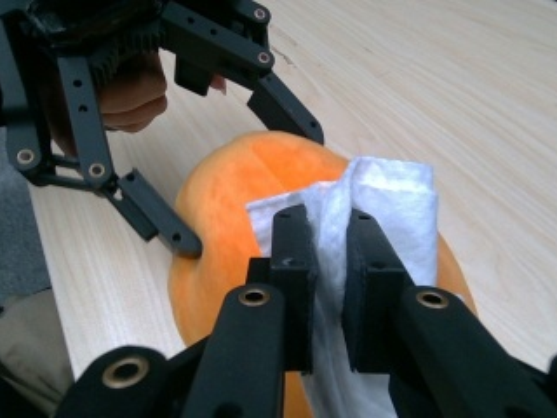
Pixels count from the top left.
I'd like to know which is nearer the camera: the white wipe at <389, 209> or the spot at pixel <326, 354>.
The spot at pixel <326, 354>
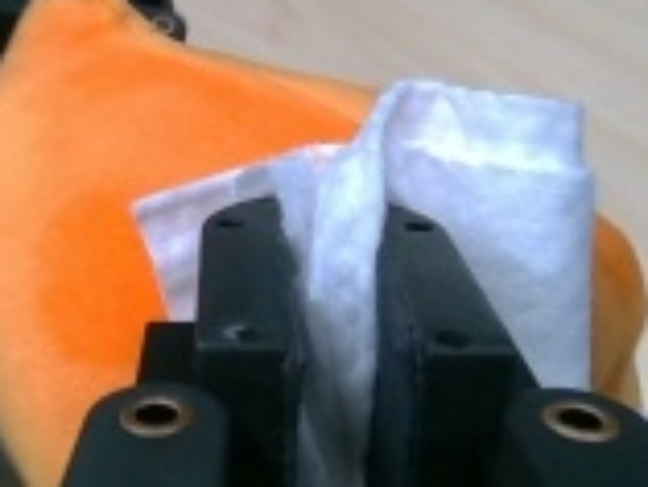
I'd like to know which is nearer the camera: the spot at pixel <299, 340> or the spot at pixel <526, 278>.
The spot at pixel <299, 340>
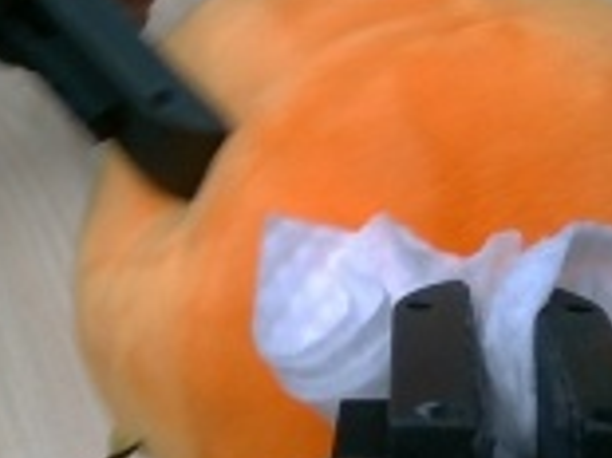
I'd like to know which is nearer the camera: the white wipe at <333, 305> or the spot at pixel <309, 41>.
The white wipe at <333, 305>
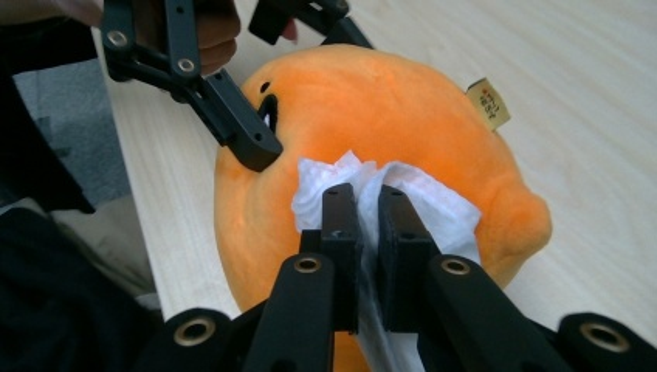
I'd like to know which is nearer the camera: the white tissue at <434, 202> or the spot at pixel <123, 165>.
The white tissue at <434, 202>
